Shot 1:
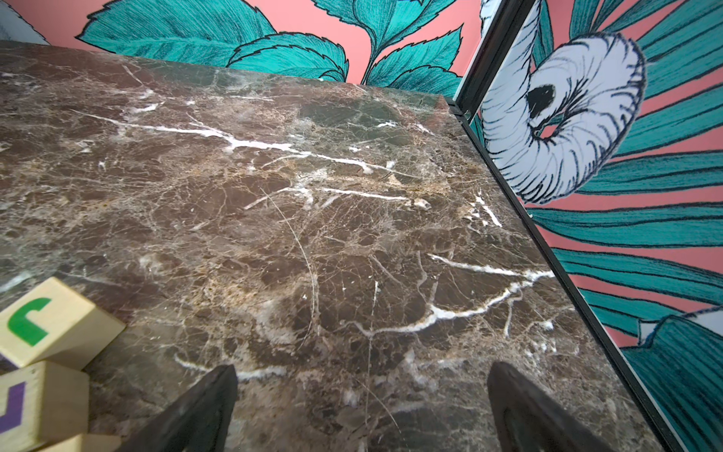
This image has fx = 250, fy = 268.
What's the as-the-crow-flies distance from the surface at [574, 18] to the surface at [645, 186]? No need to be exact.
20 centimeters.
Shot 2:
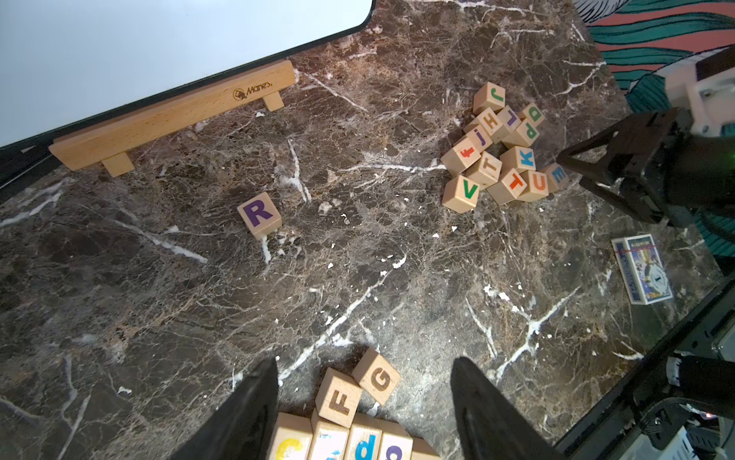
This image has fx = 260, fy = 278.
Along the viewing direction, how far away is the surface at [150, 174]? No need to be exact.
25 centimeters.
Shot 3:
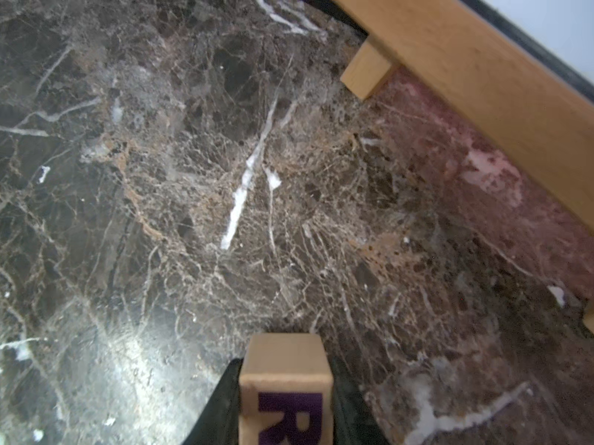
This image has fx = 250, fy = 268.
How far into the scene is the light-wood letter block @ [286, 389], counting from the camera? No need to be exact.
8 centimeters.
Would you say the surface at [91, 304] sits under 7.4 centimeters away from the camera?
No.
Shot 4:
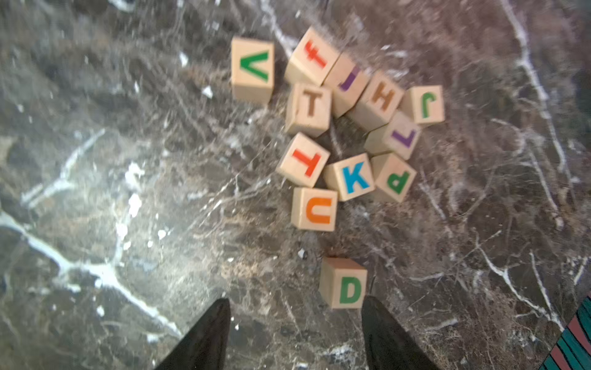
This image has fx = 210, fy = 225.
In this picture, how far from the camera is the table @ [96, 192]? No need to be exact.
15 centimeters.
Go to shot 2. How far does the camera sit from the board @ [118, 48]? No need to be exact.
18 centimeters.
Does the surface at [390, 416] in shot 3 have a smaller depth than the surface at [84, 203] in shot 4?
Yes.
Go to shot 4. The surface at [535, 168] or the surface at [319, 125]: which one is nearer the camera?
The surface at [319, 125].
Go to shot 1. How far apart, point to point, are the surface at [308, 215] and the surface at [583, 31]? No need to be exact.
36 centimeters.
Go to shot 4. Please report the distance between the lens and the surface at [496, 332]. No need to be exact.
24 centimeters.
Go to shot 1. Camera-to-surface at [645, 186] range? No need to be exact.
23 centimeters.
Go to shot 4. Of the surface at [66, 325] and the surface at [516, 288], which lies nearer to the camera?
The surface at [66, 325].
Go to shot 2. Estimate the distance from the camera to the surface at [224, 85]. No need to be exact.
22 centimeters.
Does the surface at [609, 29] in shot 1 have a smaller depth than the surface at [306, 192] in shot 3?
No.
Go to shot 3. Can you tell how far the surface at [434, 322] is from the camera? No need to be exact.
12 centimeters.
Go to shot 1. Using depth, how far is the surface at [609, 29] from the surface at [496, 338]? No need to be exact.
32 centimeters.
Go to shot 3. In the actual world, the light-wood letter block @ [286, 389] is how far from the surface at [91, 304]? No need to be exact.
10 centimeters.
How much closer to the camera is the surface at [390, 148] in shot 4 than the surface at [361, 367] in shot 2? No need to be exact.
7 centimeters.
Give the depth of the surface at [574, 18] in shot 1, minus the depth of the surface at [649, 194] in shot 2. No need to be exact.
5 centimeters.
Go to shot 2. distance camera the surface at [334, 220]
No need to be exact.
28 centimeters.
